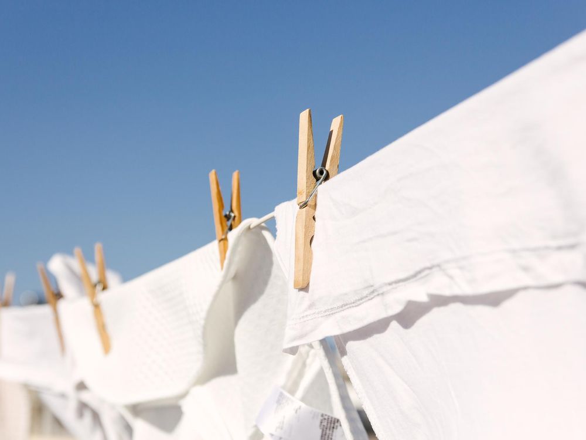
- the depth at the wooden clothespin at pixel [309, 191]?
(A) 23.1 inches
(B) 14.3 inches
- (B) 14.3 inches
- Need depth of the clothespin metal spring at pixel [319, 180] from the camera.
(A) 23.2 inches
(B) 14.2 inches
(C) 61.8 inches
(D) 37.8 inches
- (B) 14.2 inches
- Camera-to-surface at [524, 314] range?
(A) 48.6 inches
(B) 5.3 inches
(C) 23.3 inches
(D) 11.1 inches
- (D) 11.1 inches
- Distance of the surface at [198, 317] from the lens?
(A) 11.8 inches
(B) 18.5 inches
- (B) 18.5 inches
